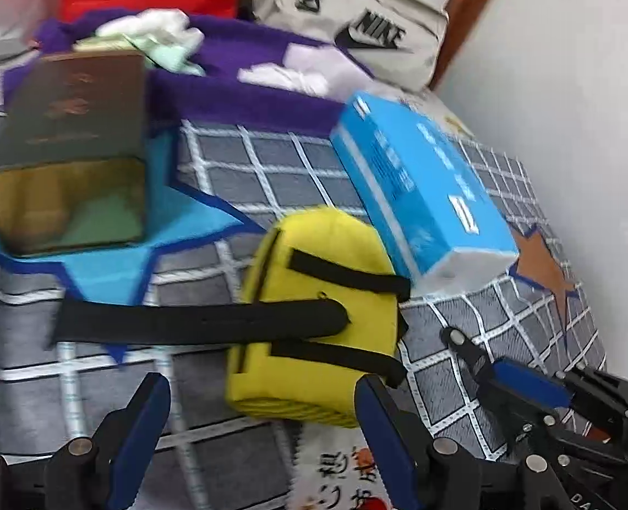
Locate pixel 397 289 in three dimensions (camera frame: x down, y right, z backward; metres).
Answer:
(0.017, 0.044, -0.174)

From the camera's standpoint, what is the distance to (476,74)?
24.39 inches

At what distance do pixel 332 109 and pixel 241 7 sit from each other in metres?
0.294

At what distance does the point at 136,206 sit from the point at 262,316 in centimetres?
7.6

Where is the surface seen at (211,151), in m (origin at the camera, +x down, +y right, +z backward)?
(-0.072, -0.068, -0.217)

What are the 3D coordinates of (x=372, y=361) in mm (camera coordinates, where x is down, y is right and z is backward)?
(46, 26, -141)

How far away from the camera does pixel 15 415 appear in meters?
0.084

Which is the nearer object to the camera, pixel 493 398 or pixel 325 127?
pixel 493 398

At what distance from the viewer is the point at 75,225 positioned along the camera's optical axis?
129 millimetres

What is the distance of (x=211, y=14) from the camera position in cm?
34.0

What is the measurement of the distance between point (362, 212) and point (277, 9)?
1.099 ft

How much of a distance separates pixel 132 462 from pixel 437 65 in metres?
0.860

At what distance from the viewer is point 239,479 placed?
11.3 cm

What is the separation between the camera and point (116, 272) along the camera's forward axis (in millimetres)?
146

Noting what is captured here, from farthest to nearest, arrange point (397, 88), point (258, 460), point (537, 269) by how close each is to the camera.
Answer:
point (397, 88) → point (537, 269) → point (258, 460)

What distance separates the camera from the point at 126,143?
0.116 m

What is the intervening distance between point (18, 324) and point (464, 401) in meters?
0.252

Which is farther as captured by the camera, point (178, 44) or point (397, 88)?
point (397, 88)

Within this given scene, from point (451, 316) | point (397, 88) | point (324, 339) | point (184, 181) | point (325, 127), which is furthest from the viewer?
point (397, 88)

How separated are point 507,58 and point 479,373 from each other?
0.691 m

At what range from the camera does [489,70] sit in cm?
58.9

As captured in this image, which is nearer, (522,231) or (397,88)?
(522,231)

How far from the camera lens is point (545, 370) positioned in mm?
211
